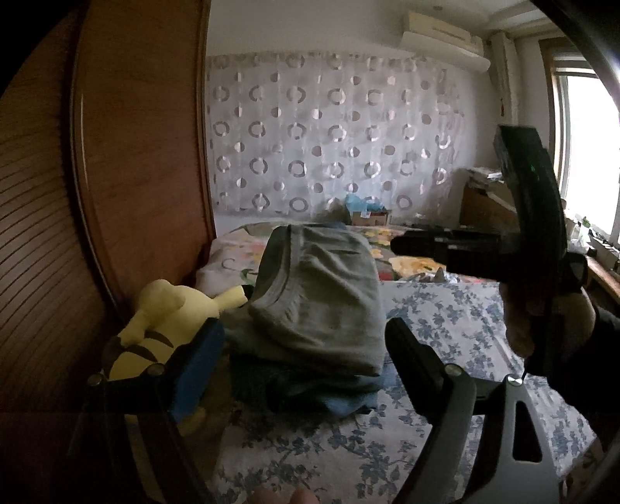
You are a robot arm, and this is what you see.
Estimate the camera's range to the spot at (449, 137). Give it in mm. 1637 mm.
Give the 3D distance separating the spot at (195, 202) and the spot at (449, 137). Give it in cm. 206.9 cm.
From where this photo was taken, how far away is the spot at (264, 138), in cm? 178.4 cm.
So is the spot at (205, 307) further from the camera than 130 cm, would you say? No.
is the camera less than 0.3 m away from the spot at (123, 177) No.
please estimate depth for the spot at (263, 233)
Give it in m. 1.208 m.
